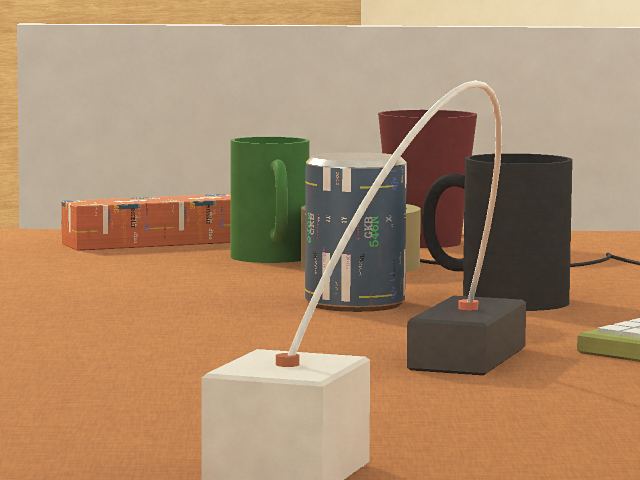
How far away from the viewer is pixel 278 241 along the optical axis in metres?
1.918

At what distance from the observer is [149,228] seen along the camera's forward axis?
2.026m

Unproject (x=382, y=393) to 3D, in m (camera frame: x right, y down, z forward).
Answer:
(0.038, 0.092, 1.401)

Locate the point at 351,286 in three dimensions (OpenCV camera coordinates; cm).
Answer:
(2.3, 3.4, 169.0)

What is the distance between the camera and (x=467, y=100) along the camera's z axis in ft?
7.971

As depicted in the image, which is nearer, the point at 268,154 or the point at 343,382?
the point at 343,382

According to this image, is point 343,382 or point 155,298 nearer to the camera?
point 343,382

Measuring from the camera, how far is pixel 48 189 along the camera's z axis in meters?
2.435

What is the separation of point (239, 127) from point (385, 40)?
0.177m

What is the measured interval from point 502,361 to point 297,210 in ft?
1.570

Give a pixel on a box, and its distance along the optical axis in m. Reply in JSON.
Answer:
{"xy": [146, 221], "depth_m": 2.024}

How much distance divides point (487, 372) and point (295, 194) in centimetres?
50.5

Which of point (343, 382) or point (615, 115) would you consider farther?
point (615, 115)

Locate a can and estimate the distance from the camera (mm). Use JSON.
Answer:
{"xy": [372, 241], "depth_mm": 1687}

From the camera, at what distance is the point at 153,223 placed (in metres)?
2.027

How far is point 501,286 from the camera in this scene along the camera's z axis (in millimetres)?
1704

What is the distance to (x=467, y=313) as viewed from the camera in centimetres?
148.9

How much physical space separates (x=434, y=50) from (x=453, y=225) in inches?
16.78

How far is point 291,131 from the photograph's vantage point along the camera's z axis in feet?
7.975
